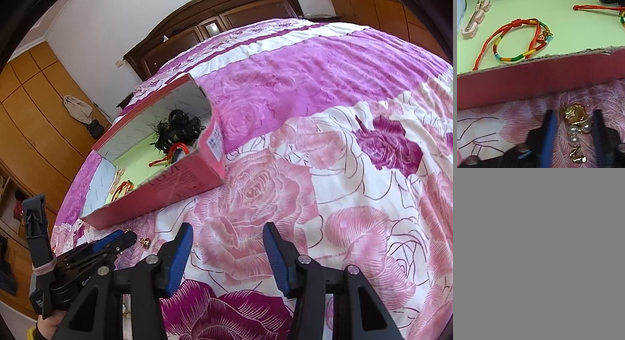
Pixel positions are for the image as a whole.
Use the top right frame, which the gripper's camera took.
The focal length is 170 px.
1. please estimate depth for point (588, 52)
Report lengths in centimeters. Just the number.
8.2
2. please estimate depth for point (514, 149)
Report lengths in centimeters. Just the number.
8.3
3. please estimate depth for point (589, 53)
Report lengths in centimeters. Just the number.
8.2
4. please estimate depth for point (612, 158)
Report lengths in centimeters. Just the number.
7.1
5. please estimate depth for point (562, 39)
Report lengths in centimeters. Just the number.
15.0
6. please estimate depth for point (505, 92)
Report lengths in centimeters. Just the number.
11.0
